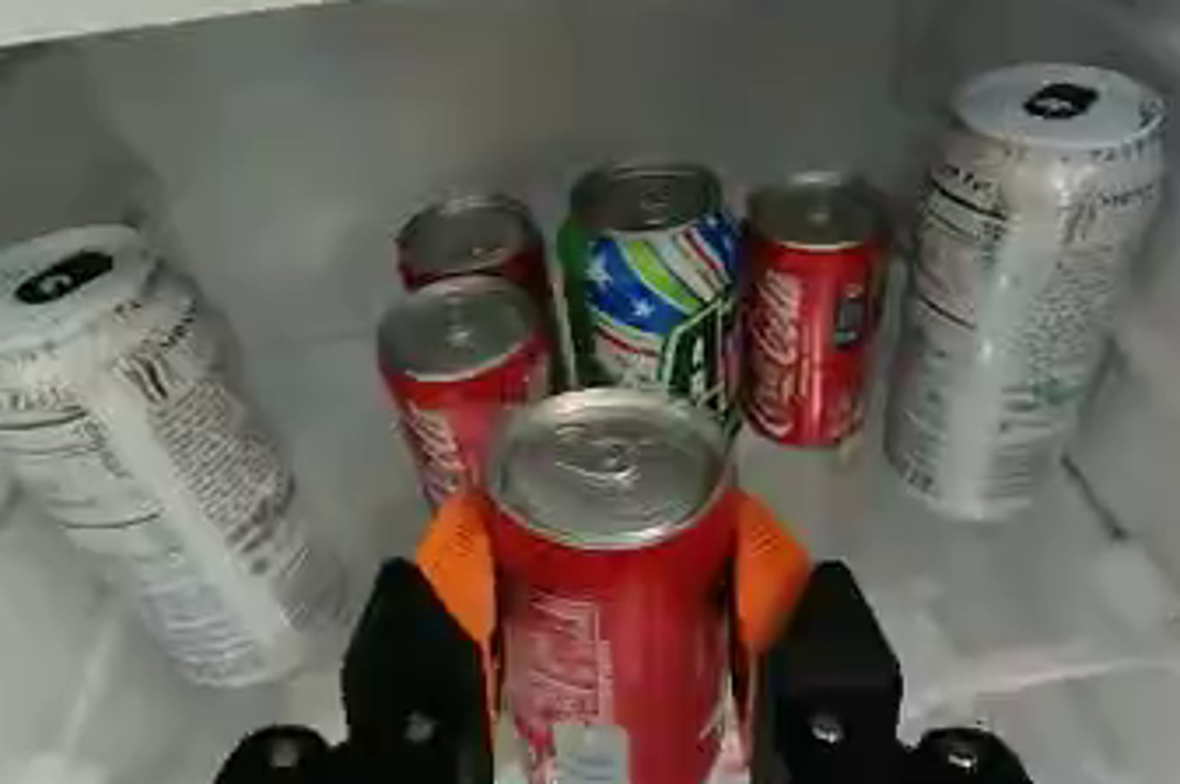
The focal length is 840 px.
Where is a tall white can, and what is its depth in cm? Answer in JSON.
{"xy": [162, 460], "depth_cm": 23.2}
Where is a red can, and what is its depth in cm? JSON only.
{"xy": [611, 733], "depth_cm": 19.3}
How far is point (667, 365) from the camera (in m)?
0.309
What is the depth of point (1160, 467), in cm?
27.5
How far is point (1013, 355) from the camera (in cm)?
26.4
